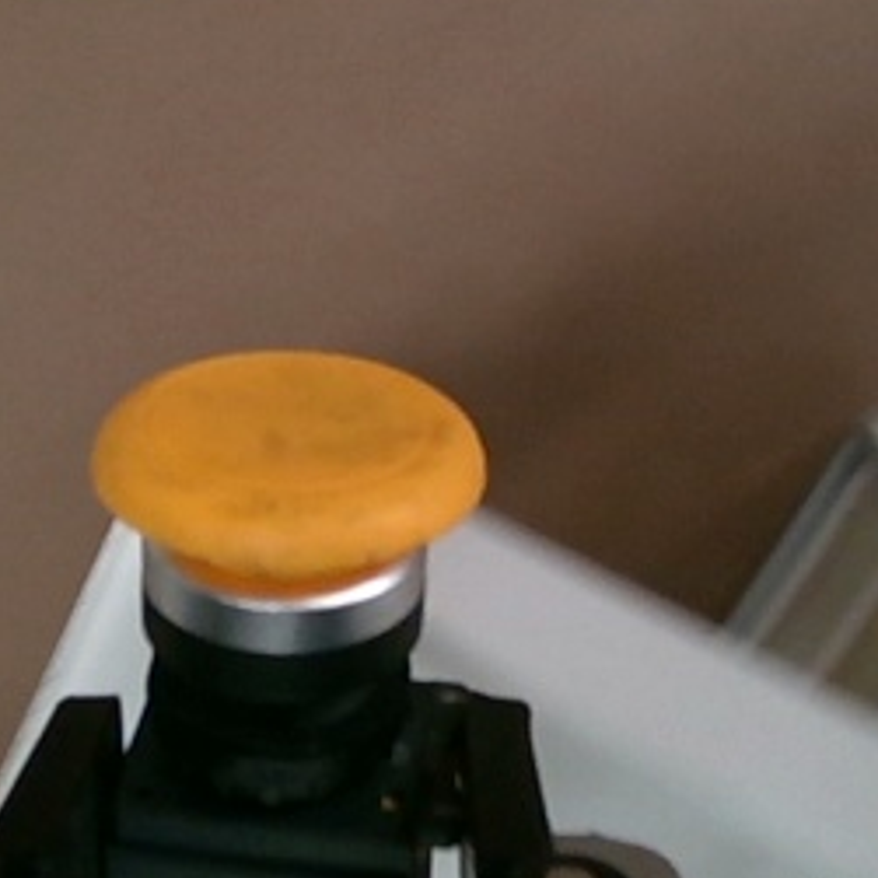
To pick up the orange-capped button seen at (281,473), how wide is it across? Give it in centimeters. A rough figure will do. Approximately 4 centimeters.
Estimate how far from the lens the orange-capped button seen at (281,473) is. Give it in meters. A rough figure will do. Approximately 0.14 meters.
